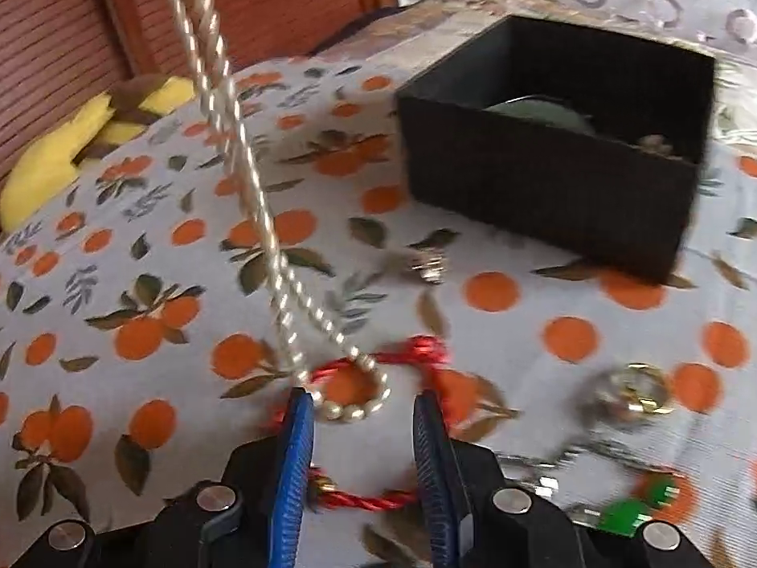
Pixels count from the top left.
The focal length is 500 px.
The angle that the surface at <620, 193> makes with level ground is 89°.
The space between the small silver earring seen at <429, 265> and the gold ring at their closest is 0.076 m.
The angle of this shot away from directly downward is 44°.
